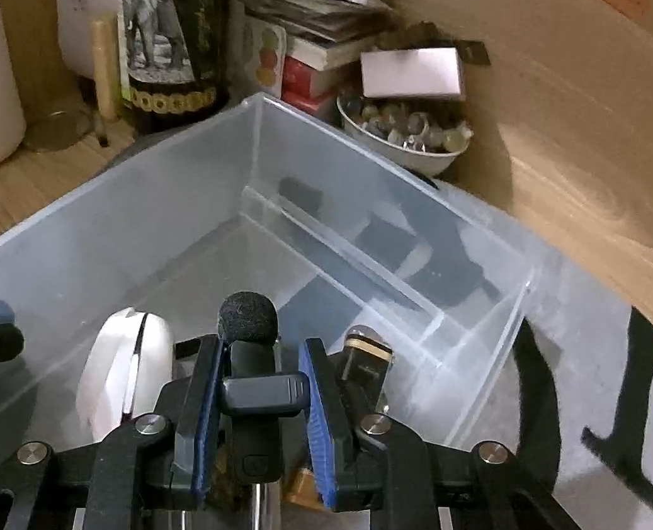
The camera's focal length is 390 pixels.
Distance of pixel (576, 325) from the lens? 9.3 inches.
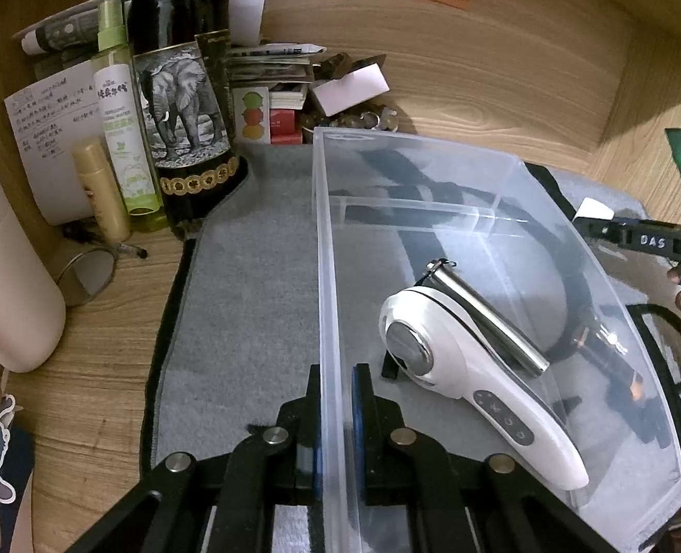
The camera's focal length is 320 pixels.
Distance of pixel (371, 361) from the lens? 6.9 inches.
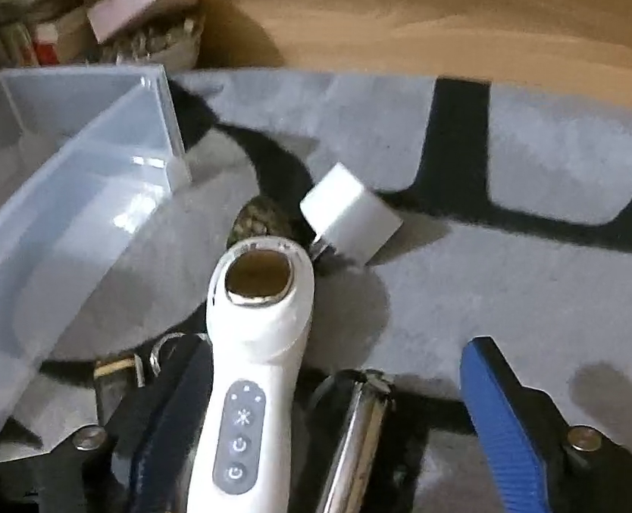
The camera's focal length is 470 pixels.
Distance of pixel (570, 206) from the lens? 9.2 inches.
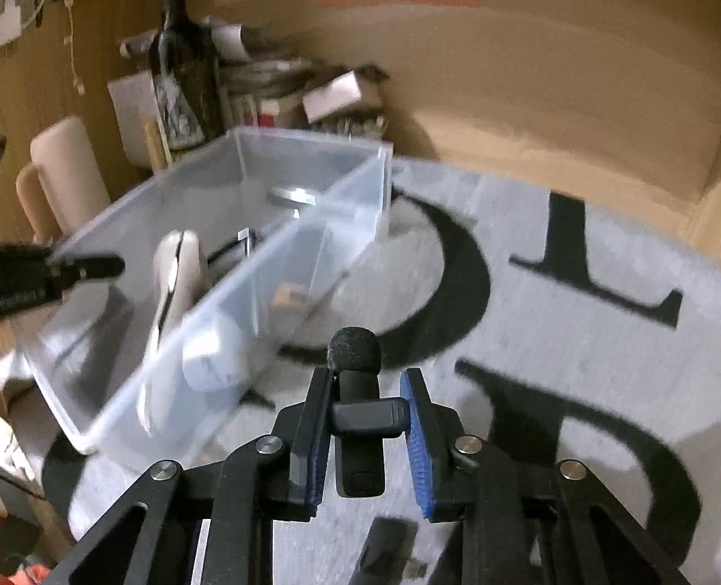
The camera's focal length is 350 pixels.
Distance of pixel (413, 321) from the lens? 8.6 inches.
